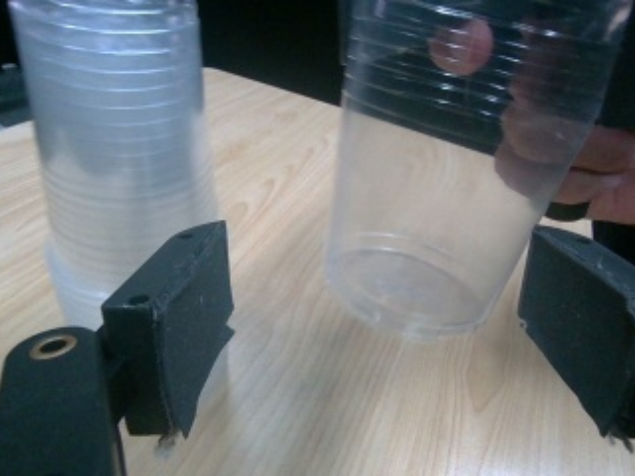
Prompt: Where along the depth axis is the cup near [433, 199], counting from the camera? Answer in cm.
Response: 9.7 cm

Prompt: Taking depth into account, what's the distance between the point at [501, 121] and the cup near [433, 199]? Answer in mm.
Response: 22 mm

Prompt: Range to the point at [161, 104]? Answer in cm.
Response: 13.5 cm

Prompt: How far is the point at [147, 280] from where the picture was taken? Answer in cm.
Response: 7.5 cm

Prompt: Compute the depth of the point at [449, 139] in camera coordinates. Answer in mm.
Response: 88 mm

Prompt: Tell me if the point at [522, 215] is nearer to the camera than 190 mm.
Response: yes

